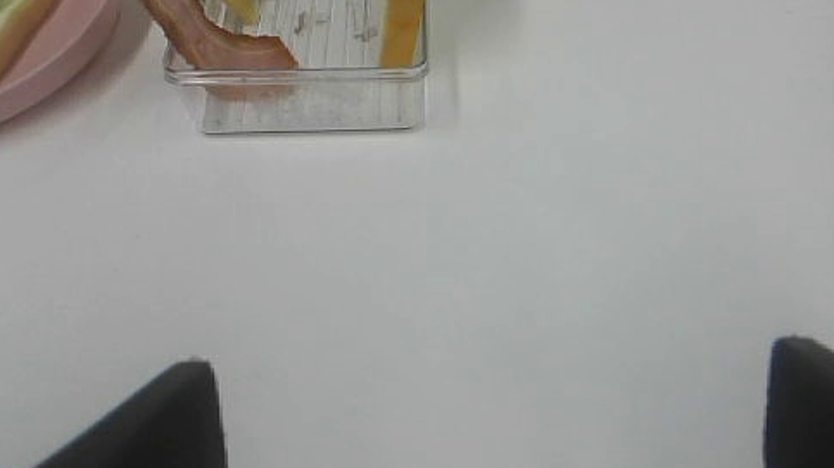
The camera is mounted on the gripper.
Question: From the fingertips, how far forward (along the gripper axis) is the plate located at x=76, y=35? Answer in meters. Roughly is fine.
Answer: 0.37 meters forward.

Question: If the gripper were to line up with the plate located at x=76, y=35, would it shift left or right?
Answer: Easy: left.

